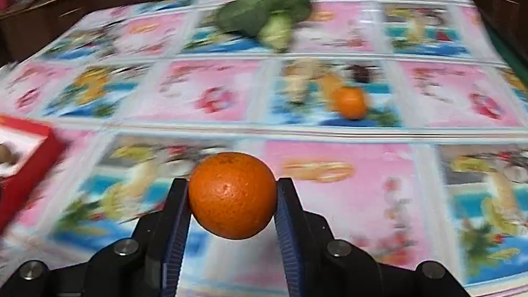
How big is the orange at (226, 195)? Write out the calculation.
True size: about 2.9 cm
Edge pixels: (188, 195), (276, 195)
Apparent size = 276 - 188 = 88 px
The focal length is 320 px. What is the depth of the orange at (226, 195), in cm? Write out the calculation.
Distance from the camera = focal length * true size / apparent size = 320 * 2.9 / 88 = 10.5 cm
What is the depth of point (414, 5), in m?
0.405
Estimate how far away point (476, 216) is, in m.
0.157
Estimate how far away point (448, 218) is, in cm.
16.4
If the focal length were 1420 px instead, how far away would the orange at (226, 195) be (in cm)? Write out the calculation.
Distance from the camera = focal length * true size / apparent size = 1420 * 2.9 / 88 = 46.8 cm
